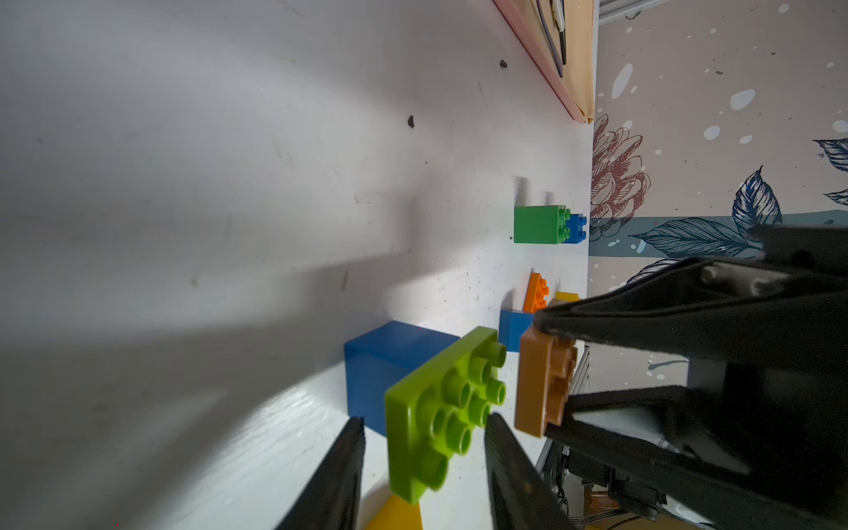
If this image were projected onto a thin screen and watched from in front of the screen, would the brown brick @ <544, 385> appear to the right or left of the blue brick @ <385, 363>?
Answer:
Right.
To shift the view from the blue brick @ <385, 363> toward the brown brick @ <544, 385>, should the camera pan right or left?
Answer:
Right.
